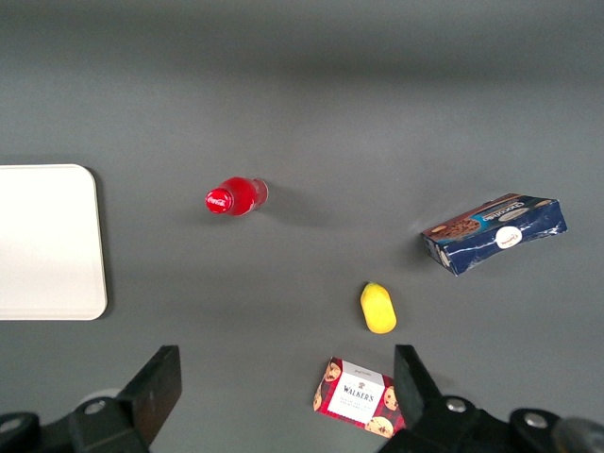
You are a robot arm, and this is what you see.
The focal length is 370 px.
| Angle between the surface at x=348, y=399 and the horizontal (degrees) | 2 deg |
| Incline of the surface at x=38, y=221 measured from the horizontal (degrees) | 0 deg |
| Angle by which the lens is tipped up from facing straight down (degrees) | 8 deg |
